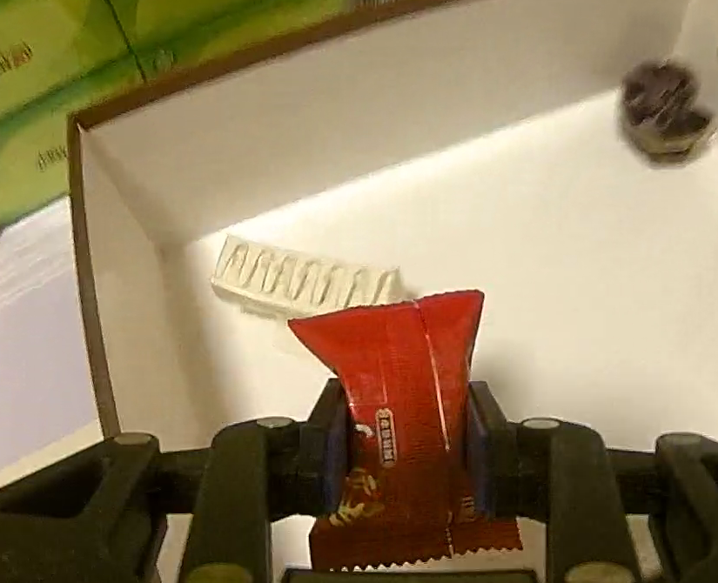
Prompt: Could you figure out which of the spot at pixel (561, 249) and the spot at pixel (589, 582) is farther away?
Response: The spot at pixel (561, 249).

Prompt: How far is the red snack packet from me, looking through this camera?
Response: 133 mm.

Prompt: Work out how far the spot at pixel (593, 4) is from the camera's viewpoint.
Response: 288 mm.

